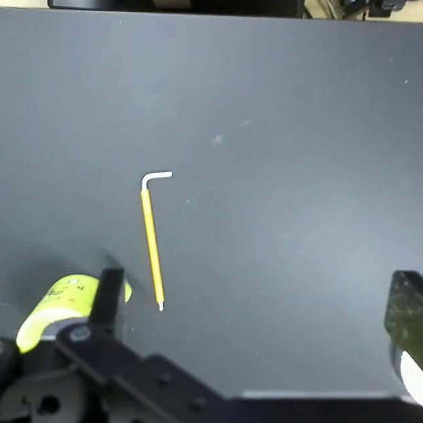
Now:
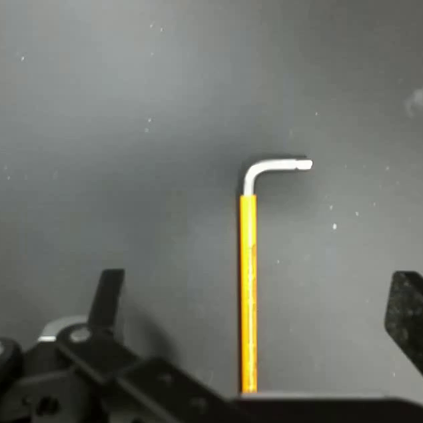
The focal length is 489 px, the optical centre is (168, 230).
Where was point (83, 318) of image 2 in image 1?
[74, 253]
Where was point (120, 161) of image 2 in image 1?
[84, 179]
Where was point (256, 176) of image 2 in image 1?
[148, 180]
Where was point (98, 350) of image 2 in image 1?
on the gripper
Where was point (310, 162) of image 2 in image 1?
[170, 173]
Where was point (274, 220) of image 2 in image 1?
[159, 201]
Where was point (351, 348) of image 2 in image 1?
[204, 259]
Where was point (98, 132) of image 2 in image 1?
[72, 166]
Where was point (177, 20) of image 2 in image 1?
[102, 113]
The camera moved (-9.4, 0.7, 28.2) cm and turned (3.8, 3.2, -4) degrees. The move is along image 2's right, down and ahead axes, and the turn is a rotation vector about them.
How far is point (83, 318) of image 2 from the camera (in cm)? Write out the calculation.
Same point in image 1: (74, 253)
Lens distortion: small
With the camera's turn undone = (74, 253) rotated by (-3.8, -3.2, 4) degrees = (42, 278)
Shift in x = 42 - 83 = -41 px
Pixels from centre = 42 - 168 = -126 px
Depth = (focal length * move right - pixels from centre * move ahead) / shift = (489 * (-9.4) - (-126) * 28.2) / (-41) = (-4596.6 - (-3553.2)) / (-41) = -1043.4 / (-41) = 25.4 cm
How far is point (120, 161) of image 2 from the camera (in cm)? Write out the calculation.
Same point in image 1: (84, 179)
Lens distortion: small
With the camera's turn undone = (84, 179) rotated by (-3.8, -3.2, 4) degrees = (59, 204)
Shift in x = 59 - 120 = -61 px
Pixels from centre = 59 - 168 = -109 px
Depth = (focal length * move right - pixels from centre * move ahead) / shift = (489 * (-9.4) - (-109) * 28.2) / (-61) = (-4596.6 - (-3073.8)) / (-61) = -1522.8 / (-61) = 25.0 cm
